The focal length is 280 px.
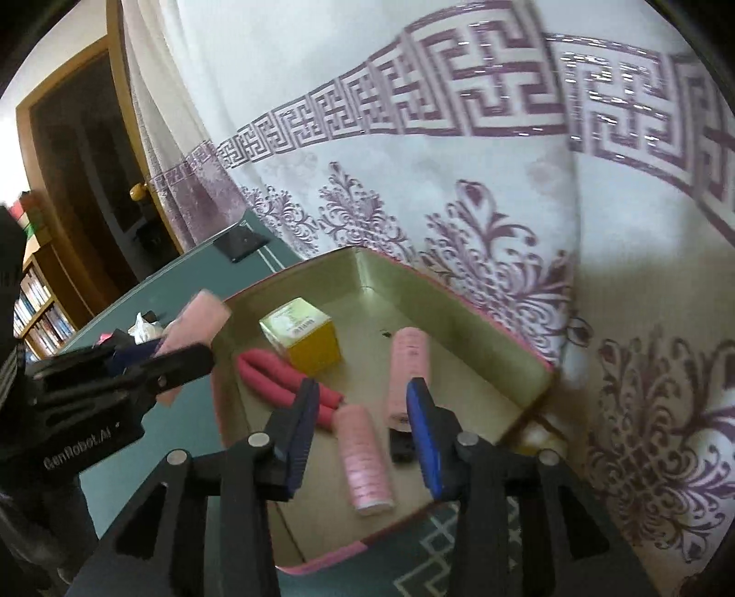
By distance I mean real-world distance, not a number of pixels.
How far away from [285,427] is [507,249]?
0.375ft

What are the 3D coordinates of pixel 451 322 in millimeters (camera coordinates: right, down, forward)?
(69, 6, 214)

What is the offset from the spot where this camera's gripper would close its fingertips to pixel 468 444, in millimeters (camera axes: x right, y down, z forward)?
(29, 1, -58)

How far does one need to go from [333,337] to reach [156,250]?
3.318m

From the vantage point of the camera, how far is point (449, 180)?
11.4 cm

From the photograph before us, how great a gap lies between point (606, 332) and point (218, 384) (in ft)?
0.804

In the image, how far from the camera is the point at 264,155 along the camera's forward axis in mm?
275

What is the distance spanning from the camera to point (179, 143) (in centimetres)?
49.4

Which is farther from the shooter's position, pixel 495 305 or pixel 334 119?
pixel 334 119

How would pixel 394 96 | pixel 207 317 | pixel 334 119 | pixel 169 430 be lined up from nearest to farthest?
pixel 394 96, pixel 207 317, pixel 334 119, pixel 169 430

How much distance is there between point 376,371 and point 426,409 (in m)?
0.142

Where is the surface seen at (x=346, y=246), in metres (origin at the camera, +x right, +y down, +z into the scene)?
(-0.018, -0.073, 0.296)

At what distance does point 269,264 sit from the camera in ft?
1.408

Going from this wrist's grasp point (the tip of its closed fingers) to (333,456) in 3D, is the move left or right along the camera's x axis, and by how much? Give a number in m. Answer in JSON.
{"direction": "left", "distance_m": 0.022}

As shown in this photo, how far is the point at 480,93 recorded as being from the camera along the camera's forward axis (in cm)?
6.5

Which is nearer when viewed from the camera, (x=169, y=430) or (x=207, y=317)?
(x=207, y=317)

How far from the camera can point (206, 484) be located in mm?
61

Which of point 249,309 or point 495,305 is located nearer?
point 495,305

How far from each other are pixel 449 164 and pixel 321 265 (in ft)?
0.679

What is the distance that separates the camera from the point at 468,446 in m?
0.071

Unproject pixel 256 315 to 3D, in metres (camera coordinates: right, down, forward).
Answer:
(-0.112, 0.001, 0.282)

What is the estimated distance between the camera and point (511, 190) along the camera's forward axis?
0.087m

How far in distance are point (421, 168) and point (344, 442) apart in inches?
6.44

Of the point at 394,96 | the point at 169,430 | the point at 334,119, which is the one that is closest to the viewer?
the point at 394,96

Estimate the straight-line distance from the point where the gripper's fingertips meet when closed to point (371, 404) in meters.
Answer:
0.087

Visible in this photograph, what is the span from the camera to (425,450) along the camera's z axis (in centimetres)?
7.8

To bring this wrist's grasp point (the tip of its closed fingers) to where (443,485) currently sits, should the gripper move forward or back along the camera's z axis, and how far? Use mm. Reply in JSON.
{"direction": "back", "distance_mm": 68}
